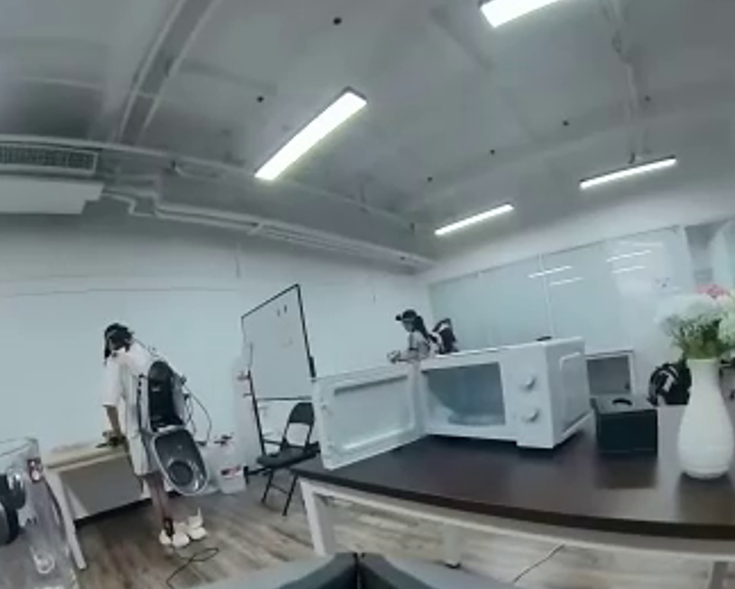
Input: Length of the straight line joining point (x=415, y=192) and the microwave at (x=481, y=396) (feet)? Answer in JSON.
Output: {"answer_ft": 18.1}
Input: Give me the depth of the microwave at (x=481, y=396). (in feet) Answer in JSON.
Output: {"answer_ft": 3.5}
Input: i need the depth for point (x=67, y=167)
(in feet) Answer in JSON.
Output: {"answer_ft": 7.8}
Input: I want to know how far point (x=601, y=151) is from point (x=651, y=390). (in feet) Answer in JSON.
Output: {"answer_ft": 12.8}
